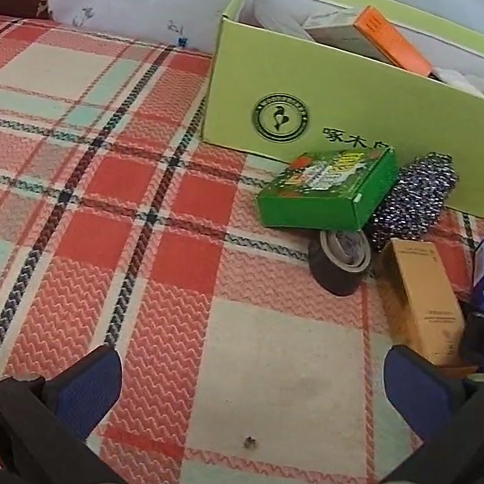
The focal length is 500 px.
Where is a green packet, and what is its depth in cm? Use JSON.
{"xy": [333, 191], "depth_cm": 24.7}
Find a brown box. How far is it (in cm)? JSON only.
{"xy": [419, 299], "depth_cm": 23.5}
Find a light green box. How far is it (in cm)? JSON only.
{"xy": [285, 98], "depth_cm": 28.6}
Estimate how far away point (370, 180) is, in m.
0.250
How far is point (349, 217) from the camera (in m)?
0.242
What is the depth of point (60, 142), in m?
0.287
